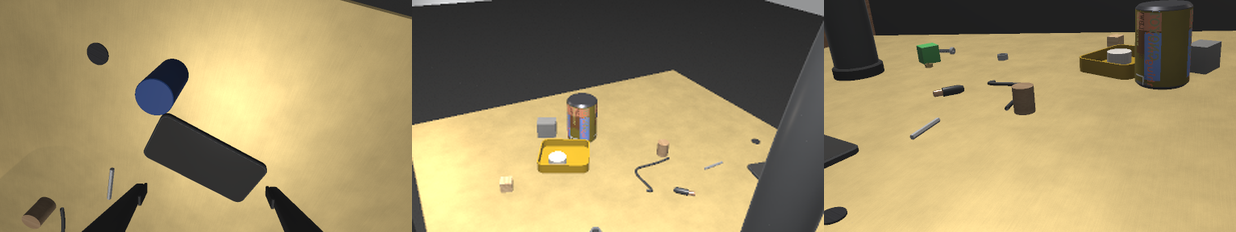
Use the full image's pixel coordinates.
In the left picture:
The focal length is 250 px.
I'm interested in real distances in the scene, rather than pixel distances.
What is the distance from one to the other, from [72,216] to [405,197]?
456mm

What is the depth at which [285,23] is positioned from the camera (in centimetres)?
23.1

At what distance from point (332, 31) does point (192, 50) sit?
131 millimetres

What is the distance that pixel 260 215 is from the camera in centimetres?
33.9

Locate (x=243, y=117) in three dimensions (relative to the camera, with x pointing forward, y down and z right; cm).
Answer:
(27.8, 0.1, 4.2)

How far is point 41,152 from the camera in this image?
0.339 metres

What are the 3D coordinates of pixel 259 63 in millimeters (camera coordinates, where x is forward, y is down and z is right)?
(250, -52, 54)

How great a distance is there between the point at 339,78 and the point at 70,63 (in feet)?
0.927

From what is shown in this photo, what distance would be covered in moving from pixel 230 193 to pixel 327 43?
0.203 m

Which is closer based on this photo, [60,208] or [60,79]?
[60,79]

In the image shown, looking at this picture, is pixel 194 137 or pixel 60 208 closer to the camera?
pixel 194 137

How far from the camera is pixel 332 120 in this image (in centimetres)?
26.6

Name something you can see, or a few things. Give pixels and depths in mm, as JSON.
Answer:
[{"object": "cylinder", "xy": [162, 88], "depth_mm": 201}, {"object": "phone", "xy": [203, 158], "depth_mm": 299}, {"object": "coin", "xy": [97, 53], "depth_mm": 264}]

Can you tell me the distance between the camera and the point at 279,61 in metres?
0.246

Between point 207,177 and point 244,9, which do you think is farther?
point 207,177

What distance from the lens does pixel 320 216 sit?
0.326 m

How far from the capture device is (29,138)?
1.086ft

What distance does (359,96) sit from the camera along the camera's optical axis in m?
0.251
